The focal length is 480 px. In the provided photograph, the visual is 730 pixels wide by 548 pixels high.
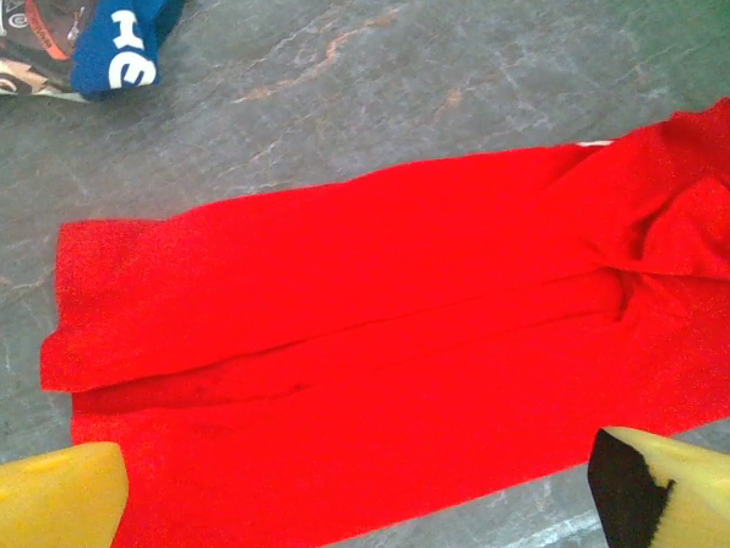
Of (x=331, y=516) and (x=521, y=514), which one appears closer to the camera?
(x=331, y=516)

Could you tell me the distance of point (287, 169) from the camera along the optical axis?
370 millimetres

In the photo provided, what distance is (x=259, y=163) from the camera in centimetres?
36.8

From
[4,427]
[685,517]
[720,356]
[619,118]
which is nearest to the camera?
[685,517]

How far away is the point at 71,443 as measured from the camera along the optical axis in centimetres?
28.7

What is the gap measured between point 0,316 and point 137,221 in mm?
106

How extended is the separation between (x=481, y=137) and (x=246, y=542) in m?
0.346

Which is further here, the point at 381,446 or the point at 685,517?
the point at 381,446

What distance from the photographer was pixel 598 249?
0.373m

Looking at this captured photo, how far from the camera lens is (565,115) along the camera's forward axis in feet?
1.420

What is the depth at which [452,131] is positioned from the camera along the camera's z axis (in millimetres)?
407

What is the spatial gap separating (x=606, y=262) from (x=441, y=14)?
0.270m

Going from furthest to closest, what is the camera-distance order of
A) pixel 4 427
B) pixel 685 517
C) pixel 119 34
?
pixel 119 34, pixel 4 427, pixel 685 517

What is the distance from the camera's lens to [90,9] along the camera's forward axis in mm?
315

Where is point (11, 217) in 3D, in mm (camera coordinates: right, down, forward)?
(-246, -39, 324)

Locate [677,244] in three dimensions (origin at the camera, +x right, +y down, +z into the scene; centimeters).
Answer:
(24.1, -2.3, 37.6)

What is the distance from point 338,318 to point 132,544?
0.180 meters

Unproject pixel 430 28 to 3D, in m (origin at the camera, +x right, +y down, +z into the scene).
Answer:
(0.060, -0.224, 0.440)

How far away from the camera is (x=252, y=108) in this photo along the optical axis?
1.254 feet

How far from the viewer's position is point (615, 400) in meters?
0.345

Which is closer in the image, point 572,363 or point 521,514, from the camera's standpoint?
point 521,514

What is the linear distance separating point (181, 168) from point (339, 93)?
14.3cm

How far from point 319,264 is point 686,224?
289 mm
